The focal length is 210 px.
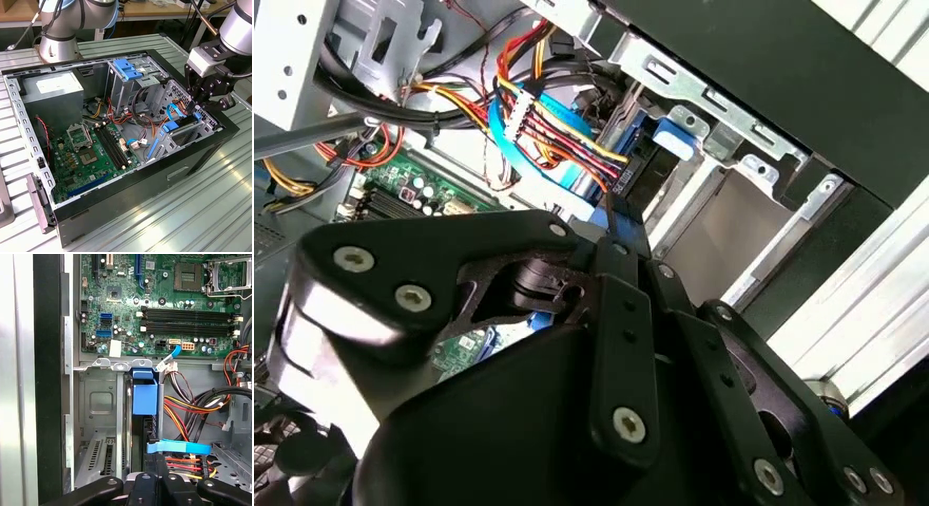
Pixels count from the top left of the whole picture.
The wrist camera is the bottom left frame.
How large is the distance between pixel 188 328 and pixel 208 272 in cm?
9.1

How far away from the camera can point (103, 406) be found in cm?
33.6

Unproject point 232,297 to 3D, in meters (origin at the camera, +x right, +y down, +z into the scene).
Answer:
(0.165, -0.128, 0.312)

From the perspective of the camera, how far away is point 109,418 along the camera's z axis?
1.102 ft

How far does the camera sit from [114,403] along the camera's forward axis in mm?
334

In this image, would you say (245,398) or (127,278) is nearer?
(245,398)

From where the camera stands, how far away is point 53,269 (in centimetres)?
15.4

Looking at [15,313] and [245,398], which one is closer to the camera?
[15,313]

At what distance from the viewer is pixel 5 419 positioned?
0.16 meters

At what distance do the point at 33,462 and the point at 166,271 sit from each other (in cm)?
30.2

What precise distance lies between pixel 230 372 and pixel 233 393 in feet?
0.21

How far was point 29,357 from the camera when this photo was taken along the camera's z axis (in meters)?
0.16

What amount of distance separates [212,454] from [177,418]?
10.0 cm

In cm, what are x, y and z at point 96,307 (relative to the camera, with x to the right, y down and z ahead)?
(-4.3, -10.7, 31.1)

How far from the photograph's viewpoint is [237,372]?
12.28 inches

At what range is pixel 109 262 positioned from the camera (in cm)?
29.7

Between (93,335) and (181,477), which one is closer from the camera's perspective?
(181,477)

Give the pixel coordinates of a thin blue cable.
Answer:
(178, 448)
